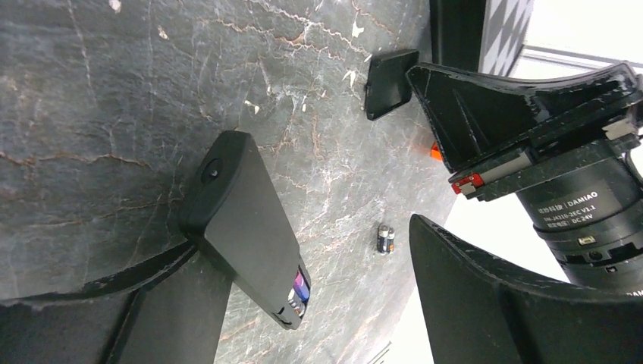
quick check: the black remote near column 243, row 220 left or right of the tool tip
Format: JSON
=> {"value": "left"}
